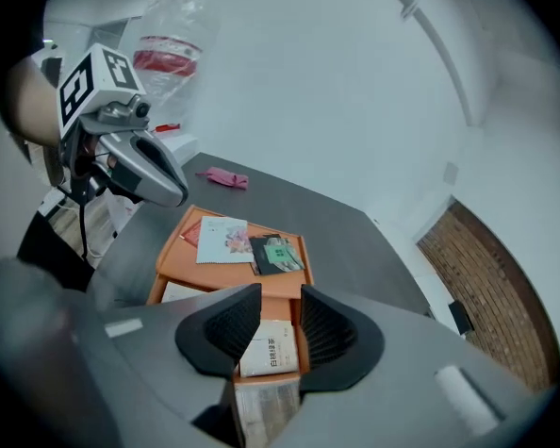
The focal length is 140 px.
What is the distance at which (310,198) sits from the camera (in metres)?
0.727

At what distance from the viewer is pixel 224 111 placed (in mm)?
505

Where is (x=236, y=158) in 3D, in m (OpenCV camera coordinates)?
(-0.222, -0.327, 0.662)

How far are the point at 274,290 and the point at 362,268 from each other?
400mm

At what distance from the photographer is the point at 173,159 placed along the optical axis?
146 mm

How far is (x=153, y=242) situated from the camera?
0.743 feet

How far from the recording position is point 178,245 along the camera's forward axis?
0.183 m

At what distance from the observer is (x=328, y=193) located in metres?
0.868

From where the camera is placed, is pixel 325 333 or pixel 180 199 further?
pixel 180 199

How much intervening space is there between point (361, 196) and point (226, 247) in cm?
98.0

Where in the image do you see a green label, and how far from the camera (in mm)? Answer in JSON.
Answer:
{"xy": [275, 254], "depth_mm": 247}

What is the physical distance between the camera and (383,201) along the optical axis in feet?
3.148

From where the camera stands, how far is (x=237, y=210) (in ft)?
1.352

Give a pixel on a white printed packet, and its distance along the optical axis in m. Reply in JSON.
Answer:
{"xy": [271, 349], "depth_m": 0.179}

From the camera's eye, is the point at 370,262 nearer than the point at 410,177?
Yes

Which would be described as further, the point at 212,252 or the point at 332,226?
the point at 332,226

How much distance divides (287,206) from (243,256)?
370 mm

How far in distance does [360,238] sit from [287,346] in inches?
23.49

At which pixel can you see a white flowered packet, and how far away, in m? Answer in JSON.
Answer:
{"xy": [222, 239], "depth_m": 0.226}

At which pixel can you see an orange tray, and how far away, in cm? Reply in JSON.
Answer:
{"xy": [171, 256], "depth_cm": 16.8}

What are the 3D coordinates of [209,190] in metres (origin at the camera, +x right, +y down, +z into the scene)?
(-0.226, -0.105, 0.424)
